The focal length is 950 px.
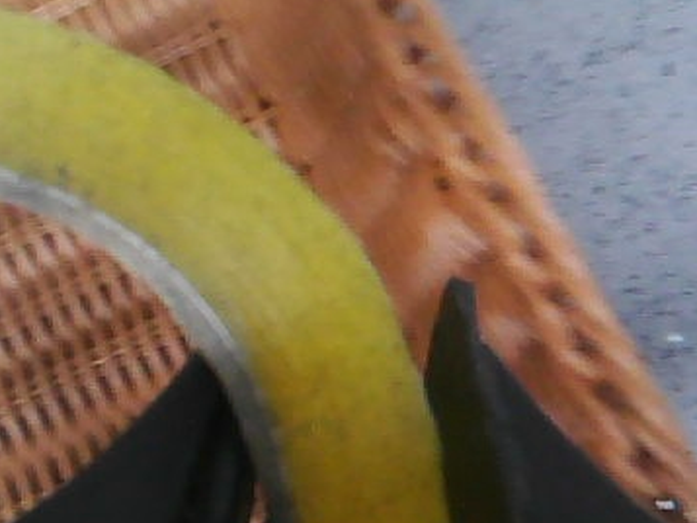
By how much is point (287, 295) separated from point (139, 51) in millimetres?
170

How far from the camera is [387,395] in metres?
0.10

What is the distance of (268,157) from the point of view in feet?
0.32

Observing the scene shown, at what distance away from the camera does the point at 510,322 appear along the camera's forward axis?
0.19m

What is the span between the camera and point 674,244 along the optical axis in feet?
0.80

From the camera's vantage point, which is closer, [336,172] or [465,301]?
[465,301]

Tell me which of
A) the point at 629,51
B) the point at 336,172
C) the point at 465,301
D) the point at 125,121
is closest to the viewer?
the point at 125,121

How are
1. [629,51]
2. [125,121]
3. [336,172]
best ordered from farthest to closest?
[629,51]
[336,172]
[125,121]

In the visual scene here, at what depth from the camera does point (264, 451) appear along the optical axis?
0.10 metres

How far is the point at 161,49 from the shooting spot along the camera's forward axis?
24.7cm

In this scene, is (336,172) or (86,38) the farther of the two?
(336,172)

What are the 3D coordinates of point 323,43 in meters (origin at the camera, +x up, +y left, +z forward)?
(0.048, 0.006, 0.209)

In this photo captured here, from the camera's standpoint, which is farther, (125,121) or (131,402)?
(131,402)

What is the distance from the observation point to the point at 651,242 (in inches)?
9.64

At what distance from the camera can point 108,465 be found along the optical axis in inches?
3.40

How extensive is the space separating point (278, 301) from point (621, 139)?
177mm

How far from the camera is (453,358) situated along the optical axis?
0.11 metres

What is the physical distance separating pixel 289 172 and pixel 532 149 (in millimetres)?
162

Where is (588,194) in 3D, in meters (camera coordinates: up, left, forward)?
(0.018, -0.062, 0.247)

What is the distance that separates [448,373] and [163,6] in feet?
0.55

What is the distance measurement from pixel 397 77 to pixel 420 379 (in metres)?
0.10

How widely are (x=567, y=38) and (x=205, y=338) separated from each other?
0.612ft

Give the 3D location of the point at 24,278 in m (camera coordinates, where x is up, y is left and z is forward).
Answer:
(-0.004, 0.081, 0.241)
